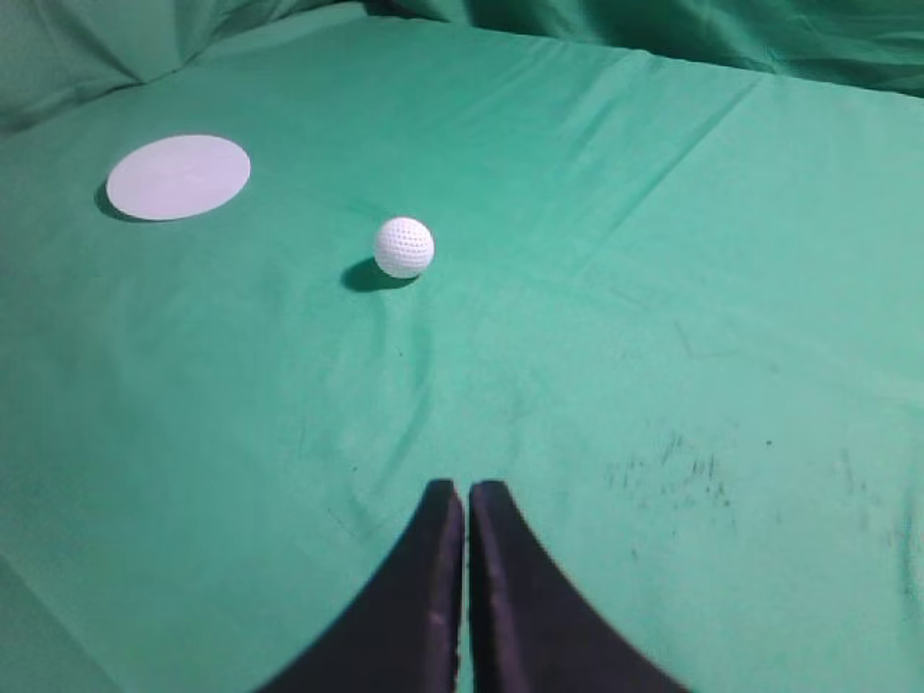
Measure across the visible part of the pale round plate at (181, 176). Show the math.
True size ~ 12.3 cm
Edge pixels: (107, 191), (250, 163)
Size in pixels = sqrt((250 - 107)**2 + (191 - 163)**2) = 146 px
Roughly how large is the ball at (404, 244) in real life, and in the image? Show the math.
True size ~ 3.9 cm
Edge pixels: (404, 217), (404, 277)
Size in pixels = 277 - 217 = 60 px
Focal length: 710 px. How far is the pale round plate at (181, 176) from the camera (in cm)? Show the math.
Distance from the camera = focal length * true size / size in pixels = 710 * 12.3 / 146 = 59.8 cm
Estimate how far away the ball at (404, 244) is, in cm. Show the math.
Distance from the camera = focal length * true size / size in pixels = 710 * 3.9 / 60 = 46.1 cm
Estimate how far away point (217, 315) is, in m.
0.476
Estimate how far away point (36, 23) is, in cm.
73.8
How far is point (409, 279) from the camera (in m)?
0.480
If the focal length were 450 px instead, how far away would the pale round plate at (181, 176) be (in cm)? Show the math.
Distance from the camera = focal length * true size / size in pixels = 450 * 12.3 / 146 = 37.9 cm
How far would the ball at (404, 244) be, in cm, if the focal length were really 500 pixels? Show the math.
Distance from the camera = focal length * true size / size in pixels = 500 * 3.9 / 60 = 32.5 cm
